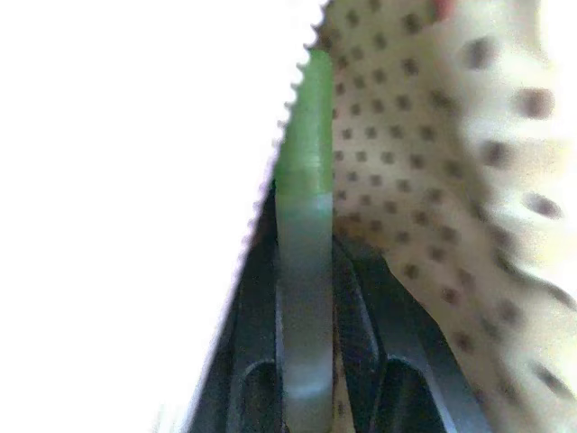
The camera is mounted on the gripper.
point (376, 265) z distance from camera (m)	0.075
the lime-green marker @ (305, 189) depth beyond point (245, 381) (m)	0.027
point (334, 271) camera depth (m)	0.087
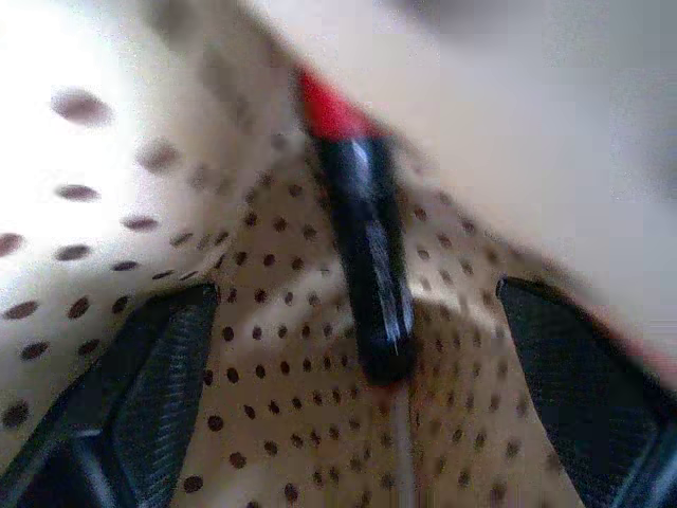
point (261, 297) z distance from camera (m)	0.126
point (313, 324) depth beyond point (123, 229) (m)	0.065
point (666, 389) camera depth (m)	0.064
